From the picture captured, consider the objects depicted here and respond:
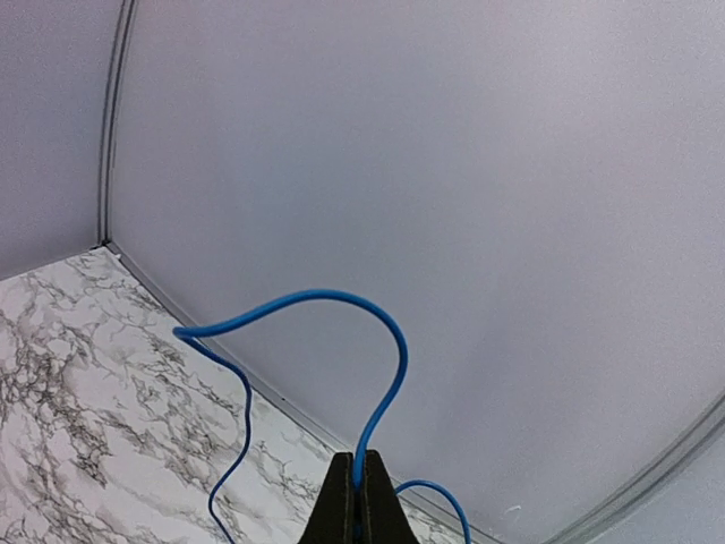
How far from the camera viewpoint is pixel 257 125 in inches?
21.26

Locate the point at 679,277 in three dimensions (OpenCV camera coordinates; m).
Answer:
(0.347, 0.008, 0.316)

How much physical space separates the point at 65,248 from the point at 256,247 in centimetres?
61.4

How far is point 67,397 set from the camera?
0.497m

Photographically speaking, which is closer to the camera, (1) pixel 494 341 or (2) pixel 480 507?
(1) pixel 494 341

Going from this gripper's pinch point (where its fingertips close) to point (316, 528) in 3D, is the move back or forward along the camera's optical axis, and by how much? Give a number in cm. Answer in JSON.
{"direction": "back", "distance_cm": 3.3}

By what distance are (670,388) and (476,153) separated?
1.197 feet

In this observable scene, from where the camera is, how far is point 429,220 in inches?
17.76

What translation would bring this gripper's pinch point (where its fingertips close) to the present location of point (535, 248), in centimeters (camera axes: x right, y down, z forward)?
(19.8, -7.4, 30.2)

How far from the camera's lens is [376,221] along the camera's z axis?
19.15 inches

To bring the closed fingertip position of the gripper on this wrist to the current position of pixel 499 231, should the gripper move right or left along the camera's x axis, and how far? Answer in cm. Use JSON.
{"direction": "right", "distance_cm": 16.0}

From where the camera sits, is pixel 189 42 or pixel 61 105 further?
pixel 61 105

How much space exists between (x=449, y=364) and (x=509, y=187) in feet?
0.776

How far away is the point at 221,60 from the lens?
542mm

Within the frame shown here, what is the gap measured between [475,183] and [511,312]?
154 mm

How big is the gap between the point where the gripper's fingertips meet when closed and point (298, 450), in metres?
0.560

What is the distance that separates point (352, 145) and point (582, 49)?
11.65 inches

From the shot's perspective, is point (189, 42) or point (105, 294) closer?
point (189, 42)

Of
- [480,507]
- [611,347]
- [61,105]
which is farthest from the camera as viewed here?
[61,105]

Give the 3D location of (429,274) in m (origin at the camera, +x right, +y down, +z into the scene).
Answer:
(0.093, 0.007, 0.470)

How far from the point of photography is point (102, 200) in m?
0.836

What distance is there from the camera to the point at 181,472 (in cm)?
48.3

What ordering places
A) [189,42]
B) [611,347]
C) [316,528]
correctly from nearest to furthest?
[316,528] < [611,347] < [189,42]

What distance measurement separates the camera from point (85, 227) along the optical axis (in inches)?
33.07

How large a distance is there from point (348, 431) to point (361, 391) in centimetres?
9.8

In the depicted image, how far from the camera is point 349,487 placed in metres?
0.075

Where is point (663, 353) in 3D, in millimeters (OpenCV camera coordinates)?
(353, 96, 341)
